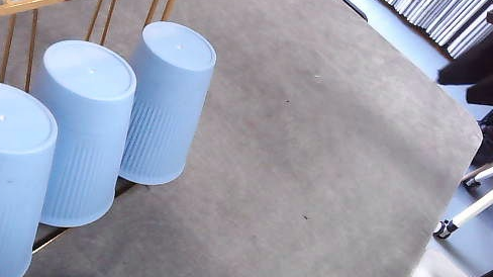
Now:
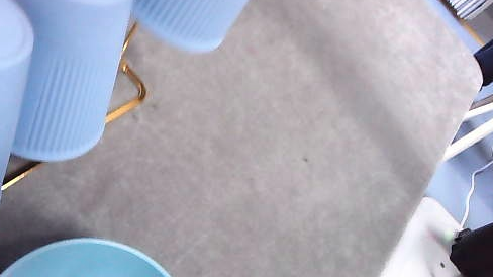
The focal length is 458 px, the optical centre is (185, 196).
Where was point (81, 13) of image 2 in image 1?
[93, 109]
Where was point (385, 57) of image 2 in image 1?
[380, 121]
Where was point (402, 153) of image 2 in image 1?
[402, 208]
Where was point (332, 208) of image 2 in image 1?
[334, 261]
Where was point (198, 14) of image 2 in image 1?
[189, 102]
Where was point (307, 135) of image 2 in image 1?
[307, 196]
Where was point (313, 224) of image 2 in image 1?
[315, 276]
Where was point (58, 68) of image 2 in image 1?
[77, 150]
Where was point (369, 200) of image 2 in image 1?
[370, 253]
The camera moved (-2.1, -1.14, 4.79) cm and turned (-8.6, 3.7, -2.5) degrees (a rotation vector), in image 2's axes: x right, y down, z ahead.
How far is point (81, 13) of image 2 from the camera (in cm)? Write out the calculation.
Match in image 1: (93, 109)
Lens distortion: small
With the camera's turn undone = (93, 109) rotated by (8.6, -3.7, 2.5) degrees = (63, 28)
Disparity in x = 63 - 81 = -18 px
Pixels from centre = 63 - 185 = -122 px
Depth = (focal length × move right - pixels from centre × move ahead) / disparity = (458 × (-2.1) - (-122) × 4.79) / (-18) = (-961.8 - (-584.38)) / (-18) = -377.42 / (-18) = 21.0 cm
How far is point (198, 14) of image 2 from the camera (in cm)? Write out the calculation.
Match in image 1: (189, 102)
Lens distortion: small
With the camera's turn undone = (189, 102) rotated by (8.6, -3.7, 2.5) degrees = (165, 27)
Disparity in x = 165 - 198 = -33 px
Pixels from centre = 165 - 185 = -20 px
Depth = (focal length × move right - pixels from centre × move ahead) / disparity = (458 × (-2.1) - (-20) × 4.79) / (-33) = (-961.8 - (-95.8)) / (-33) = -866 / (-33) = 26.2 cm
